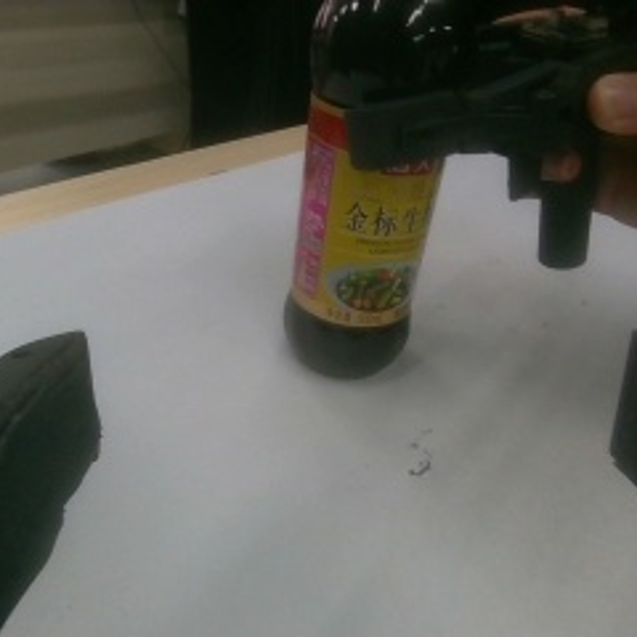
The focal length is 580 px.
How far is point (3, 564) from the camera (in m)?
0.067
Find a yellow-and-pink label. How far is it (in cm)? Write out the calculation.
Location: (367, 205)
Edges: (301, 208), (427, 224)
Size in pixels = sqrt((427 - 301)^2 + (224 - 208)^2) = 127 px
Real size: about 5.6 cm
Depth = focal length * real size / size in pixels = 580 * 5.6 / 127 = 25.6 cm
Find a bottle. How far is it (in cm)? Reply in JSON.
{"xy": [386, 43], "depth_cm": 20.7}
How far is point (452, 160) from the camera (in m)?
0.593
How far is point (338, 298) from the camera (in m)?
0.263
